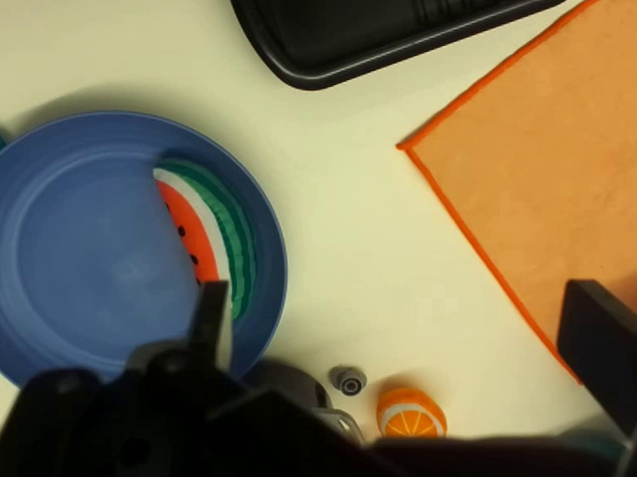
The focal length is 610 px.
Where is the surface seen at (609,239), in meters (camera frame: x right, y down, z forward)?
(0.242, 0.001, 0.532)

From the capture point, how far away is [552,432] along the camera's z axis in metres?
0.587

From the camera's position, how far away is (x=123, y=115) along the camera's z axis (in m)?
0.420

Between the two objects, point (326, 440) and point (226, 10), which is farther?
point (226, 10)

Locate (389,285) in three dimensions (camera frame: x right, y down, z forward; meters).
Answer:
(0.059, 0.040, 0.523)

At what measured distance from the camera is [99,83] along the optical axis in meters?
0.442

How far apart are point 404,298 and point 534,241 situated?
11.7cm

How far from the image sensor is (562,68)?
48.1 centimetres

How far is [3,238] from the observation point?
0.456 meters

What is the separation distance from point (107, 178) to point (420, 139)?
24.4 centimetres

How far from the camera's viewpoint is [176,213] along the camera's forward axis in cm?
43.5

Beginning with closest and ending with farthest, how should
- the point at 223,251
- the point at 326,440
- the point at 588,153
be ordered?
1. the point at 326,440
2. the point at 223,251
3. the point at 588,153

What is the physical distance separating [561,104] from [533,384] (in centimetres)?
24.8

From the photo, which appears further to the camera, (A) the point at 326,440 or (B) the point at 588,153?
(B) the point at 588,153

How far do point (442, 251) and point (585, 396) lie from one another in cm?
20.2

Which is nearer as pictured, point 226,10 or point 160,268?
point 226,10

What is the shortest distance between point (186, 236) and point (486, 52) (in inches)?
10.41

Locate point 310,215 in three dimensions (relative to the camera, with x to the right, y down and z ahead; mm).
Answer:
(-7, -19, 496)

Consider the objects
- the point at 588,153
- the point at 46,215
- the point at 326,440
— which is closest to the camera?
the point at 326,440

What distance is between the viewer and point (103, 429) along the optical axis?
0.107 metres

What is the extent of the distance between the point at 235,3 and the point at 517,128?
0.238 metres

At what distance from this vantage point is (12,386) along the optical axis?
0.511 metres

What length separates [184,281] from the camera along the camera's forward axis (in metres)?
0.497
